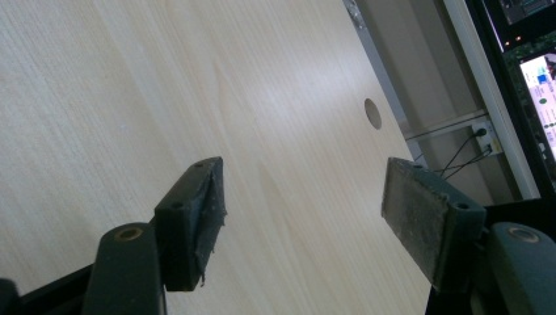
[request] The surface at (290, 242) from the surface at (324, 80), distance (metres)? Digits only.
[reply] 0.208
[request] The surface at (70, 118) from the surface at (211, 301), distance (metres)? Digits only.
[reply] 0.128
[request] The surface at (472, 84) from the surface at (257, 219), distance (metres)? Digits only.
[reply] 1.687
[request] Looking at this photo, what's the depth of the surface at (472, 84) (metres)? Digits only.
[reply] 1.477
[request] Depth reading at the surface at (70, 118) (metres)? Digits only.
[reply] 0.144
